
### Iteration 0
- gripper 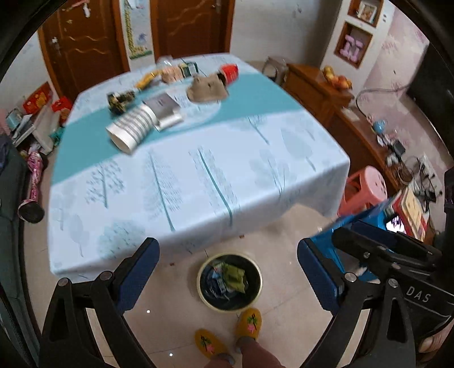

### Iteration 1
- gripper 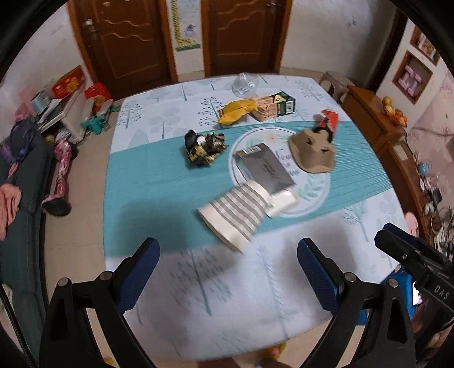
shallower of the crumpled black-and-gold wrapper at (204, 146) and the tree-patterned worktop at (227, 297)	The tree-patterned worktop.
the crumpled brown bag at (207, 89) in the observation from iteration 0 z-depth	36.1 centimeters.
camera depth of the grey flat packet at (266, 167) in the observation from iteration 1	28.9 centimeters.
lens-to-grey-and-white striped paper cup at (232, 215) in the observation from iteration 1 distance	22.7 centimeters.
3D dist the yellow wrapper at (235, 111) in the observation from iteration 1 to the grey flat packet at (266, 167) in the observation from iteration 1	13.1 centimeters.
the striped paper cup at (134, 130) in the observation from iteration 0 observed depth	26.8 centimeters.
